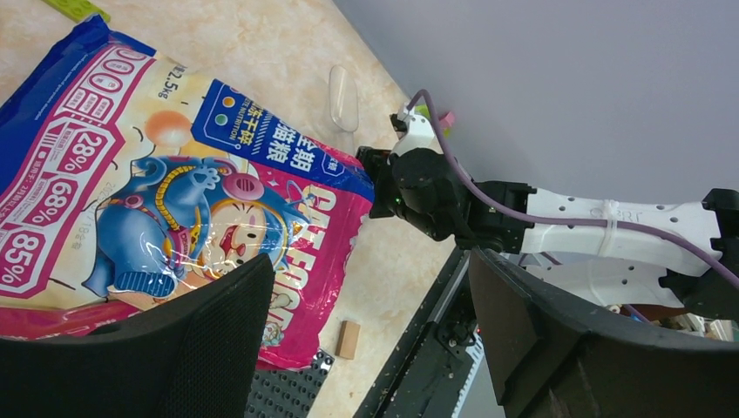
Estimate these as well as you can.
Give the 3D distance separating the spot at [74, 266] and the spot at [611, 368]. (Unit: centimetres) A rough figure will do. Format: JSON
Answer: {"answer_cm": 33}
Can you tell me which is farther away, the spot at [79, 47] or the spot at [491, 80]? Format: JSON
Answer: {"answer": "spot at [491, 80]"}
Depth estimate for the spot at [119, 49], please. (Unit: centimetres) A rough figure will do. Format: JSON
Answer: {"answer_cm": 36}
